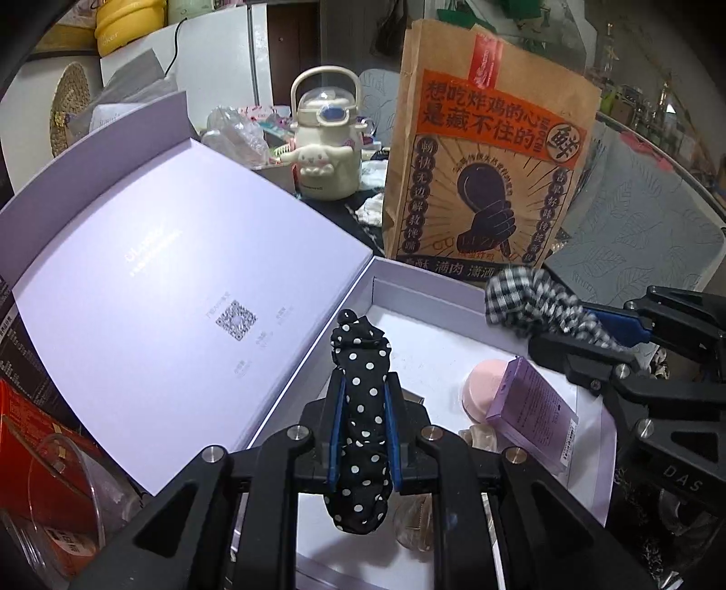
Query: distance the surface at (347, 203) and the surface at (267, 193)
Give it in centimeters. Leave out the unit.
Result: 19.5
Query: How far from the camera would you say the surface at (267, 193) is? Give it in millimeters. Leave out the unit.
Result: 200
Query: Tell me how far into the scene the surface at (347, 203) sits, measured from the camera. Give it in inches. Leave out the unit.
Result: 14.9
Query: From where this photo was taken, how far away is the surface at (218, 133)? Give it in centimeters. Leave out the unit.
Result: 23.3
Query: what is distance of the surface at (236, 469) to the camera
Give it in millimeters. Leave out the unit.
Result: 65
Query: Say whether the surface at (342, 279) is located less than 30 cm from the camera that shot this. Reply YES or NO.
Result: YES
